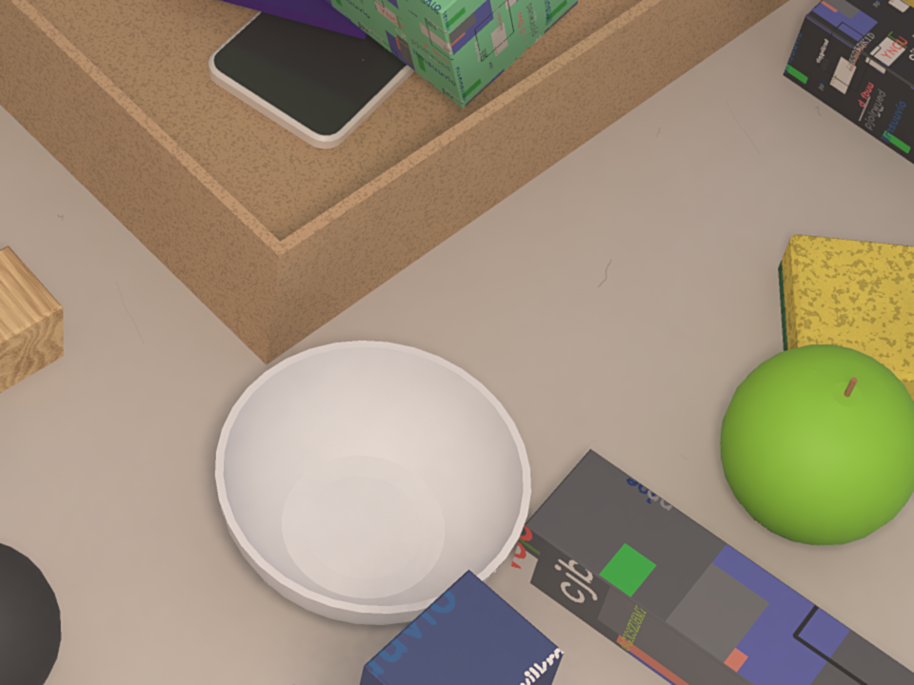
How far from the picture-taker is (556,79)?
3.130 feet

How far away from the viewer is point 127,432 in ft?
2.987

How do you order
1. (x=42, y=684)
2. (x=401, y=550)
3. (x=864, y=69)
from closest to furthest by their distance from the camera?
1. (x=42, y=684)
2. (x=401, y=550)
3. (x=864, y=69)

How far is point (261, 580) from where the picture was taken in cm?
88.1

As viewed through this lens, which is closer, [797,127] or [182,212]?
[182,212]

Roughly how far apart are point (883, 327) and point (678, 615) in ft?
0.582

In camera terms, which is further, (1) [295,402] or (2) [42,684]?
(1) [295,402]

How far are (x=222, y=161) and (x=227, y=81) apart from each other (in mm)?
40

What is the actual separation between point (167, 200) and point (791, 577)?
29.1cm

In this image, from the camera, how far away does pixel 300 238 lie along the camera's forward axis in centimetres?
88.2

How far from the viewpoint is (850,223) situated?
1021 mm

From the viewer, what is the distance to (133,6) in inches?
40.64

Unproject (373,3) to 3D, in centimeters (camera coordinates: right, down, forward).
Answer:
(-3.5, -14.2, 96.3)

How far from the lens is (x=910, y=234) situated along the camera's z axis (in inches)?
40.24

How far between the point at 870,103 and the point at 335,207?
0.922 feet

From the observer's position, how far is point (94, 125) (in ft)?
3.066

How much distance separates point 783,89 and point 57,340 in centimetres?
36.1

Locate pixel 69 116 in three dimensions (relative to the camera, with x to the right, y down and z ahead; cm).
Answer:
(-15.9, -9.3, 94.8)

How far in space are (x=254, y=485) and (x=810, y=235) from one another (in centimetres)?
28.6

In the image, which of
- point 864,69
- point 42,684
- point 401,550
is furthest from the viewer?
point 864,69

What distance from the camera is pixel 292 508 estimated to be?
896 millimetres

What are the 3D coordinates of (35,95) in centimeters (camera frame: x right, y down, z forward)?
(-17.6, -10.3, 96.2)
